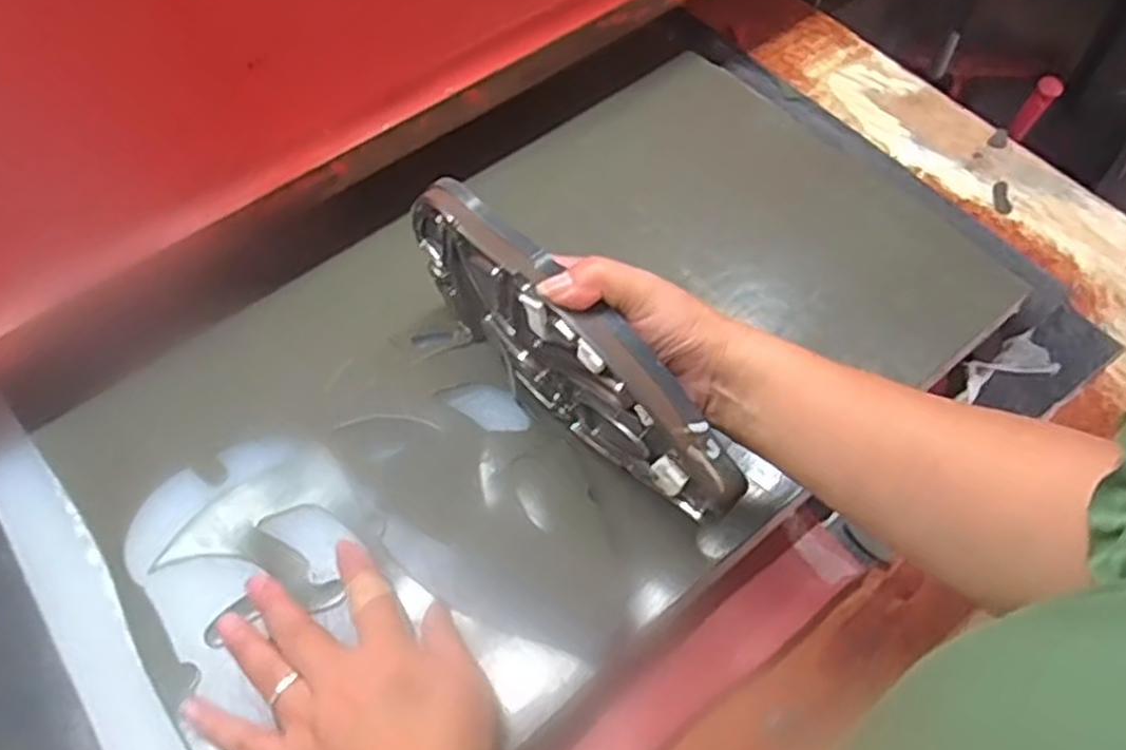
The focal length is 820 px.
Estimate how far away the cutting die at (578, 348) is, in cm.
44.8
